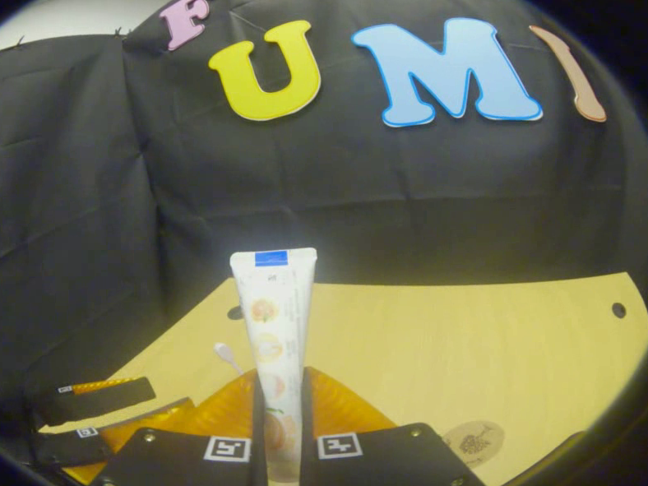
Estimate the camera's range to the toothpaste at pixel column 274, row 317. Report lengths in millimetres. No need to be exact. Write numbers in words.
one hundred four millimetres
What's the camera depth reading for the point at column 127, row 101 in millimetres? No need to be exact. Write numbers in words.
six hundred eighty-six millimetres
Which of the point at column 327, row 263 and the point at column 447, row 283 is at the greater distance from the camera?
the point at column 327, row 263
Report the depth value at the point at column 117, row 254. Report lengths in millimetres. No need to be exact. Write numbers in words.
seven hundred twelve millimetres
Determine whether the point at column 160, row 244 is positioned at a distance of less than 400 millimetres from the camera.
no
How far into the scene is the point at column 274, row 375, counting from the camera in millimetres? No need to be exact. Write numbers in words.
one hundred ten millimetres
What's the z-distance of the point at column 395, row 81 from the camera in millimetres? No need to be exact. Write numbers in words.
four hundred sixty-seven millimetres
